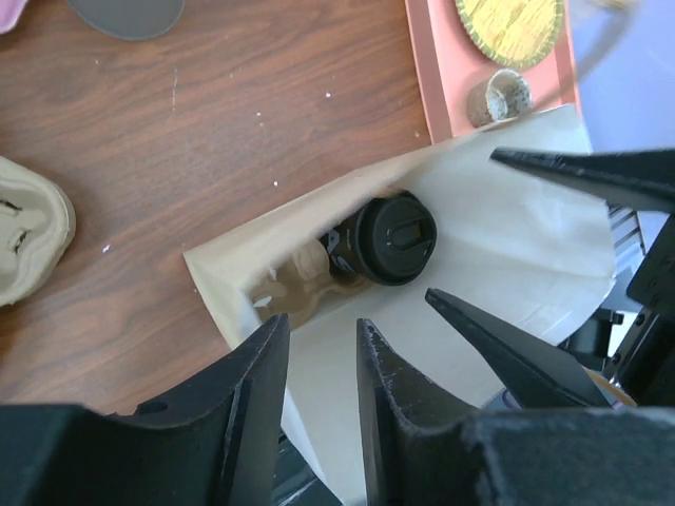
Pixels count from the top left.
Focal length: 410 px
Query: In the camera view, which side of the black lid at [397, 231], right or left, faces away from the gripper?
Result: right
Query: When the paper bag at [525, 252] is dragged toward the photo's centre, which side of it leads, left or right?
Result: left
